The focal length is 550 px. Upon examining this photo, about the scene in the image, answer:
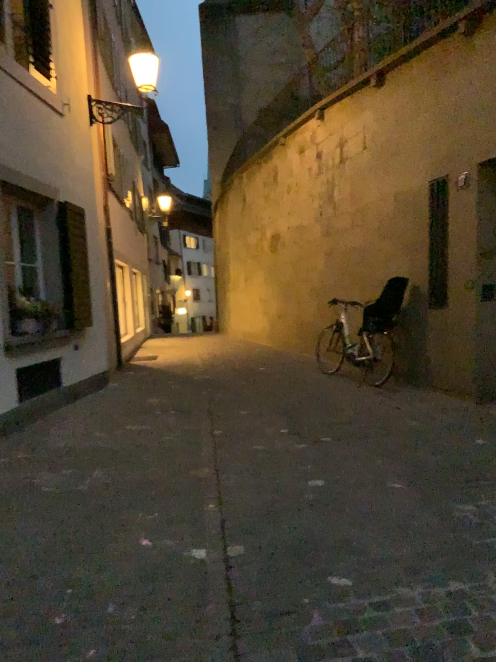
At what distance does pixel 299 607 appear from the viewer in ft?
7.40

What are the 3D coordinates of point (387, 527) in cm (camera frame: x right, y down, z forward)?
(74, 107, 289)

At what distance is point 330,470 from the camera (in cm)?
384

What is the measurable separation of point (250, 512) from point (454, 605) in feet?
4.38

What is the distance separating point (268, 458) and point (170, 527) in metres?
1.33

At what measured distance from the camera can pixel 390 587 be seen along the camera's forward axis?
2.35 metres

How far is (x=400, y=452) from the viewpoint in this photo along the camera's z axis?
4.11 m

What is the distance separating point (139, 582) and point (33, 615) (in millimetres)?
468

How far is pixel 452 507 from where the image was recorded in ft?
10.1

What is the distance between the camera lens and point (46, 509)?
330 cm

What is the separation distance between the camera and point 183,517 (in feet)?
10.5

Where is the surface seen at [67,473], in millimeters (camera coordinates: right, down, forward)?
(-1271, 1056, 3889)

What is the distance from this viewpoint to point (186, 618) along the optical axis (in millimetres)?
2217

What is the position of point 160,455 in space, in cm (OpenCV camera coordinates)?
(-68, 103, 432)

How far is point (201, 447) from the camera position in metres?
4.55
